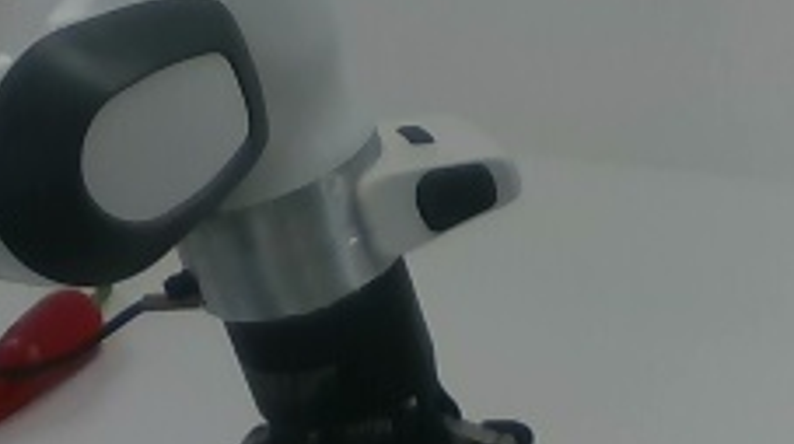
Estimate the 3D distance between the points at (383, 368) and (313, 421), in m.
0.034
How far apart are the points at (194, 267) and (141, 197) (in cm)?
10.0
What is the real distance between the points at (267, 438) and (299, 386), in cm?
6.8
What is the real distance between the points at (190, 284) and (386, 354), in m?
0.078
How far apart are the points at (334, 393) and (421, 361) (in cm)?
3.9
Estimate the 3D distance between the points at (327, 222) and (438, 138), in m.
0.064
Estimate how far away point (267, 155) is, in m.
0.753
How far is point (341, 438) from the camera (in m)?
0.841
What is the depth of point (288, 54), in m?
0.745
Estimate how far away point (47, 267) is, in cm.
69.0
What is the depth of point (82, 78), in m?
0.676
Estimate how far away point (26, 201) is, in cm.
67.5
